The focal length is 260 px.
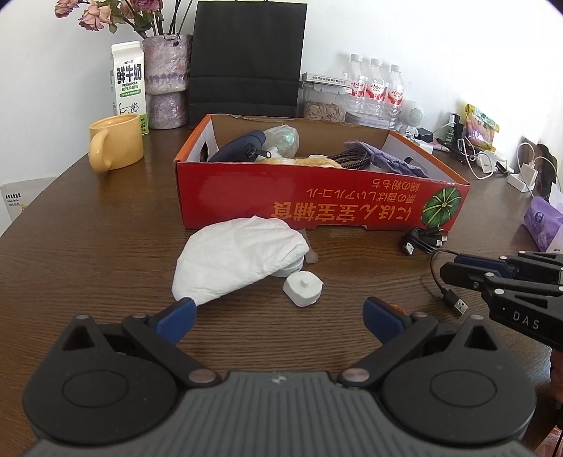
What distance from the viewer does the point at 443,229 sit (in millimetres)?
293

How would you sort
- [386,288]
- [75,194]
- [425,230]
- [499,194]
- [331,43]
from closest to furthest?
[386,288] → [425,230] → [75,194] → [499,194] → [331,43]

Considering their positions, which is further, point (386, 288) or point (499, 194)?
point (499, 194)

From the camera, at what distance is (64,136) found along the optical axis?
604 millimetres

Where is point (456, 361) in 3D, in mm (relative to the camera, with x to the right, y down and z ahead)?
(50, 36, 55)

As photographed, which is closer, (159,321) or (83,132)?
(159,321)

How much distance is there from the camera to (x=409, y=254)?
0.250 meters

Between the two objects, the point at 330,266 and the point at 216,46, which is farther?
the point at 216,46

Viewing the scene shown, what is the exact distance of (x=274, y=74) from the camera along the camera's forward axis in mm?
522

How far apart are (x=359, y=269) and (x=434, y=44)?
82.7cm

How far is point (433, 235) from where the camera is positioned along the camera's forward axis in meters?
0.264

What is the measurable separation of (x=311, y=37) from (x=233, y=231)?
63.7 cm

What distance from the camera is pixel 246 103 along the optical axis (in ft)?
1.830

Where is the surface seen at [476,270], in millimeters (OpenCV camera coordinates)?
(149, 27, 156)

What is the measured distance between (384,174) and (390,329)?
17.2cm

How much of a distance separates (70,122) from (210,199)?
0.773 metres

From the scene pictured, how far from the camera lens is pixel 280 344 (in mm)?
165

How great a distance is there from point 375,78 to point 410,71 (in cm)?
14.8

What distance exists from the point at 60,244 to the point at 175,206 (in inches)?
5.77

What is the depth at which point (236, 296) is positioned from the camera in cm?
19.4

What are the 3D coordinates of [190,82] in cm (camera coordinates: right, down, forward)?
(-20.7, -35.4, 51.4)

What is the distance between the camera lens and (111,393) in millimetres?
44

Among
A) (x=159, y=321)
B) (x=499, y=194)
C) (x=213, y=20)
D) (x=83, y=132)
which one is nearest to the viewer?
(x=159, y=321)
